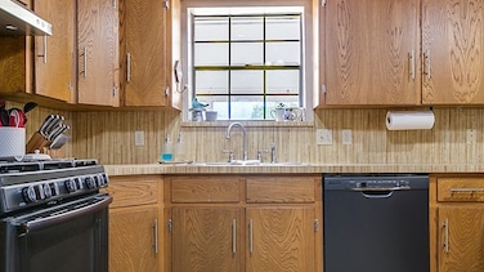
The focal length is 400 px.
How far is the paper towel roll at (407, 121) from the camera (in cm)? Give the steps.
Edges: (385, 120), (435, 120)
Real size ~ 33.1 cm
Size in the image = 435 - 385 = 50 px
Distance from the camera = focal length * real size / size in the image = 400 * 33.1 / 50 = 264.8 cm
